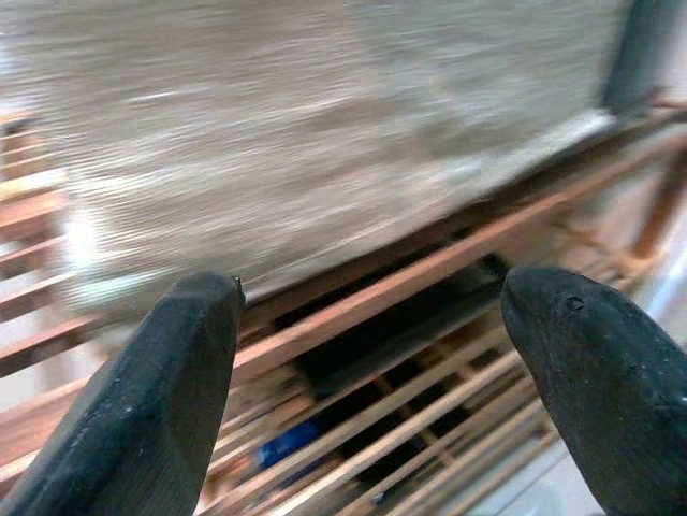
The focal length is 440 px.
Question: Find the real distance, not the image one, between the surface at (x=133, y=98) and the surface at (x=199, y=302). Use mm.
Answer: Close to 95 mm.

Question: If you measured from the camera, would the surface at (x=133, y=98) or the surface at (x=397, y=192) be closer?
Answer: Looks like the surface at (x=133, y=98).

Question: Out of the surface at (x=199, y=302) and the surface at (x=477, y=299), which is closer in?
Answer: The surface at (x=199, y=302) is the nearer one.

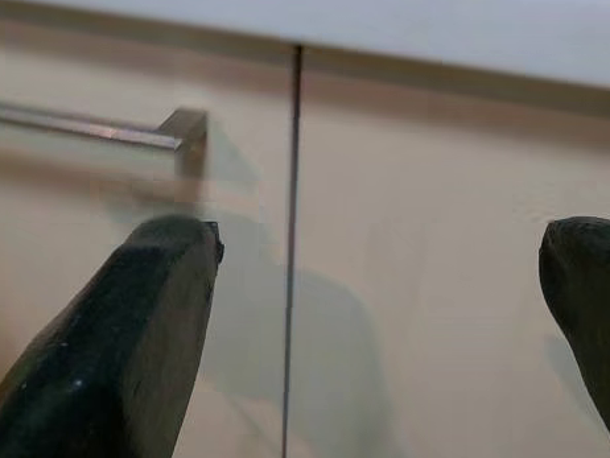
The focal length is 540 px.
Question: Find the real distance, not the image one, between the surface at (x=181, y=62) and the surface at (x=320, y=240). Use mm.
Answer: Close to 111 mm.

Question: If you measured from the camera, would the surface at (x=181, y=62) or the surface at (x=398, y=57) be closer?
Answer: Looks like the surface at (x=398, y=57).

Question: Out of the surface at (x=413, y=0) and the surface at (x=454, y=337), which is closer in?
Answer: The surface at (x=413, y=0) is the nearer one.

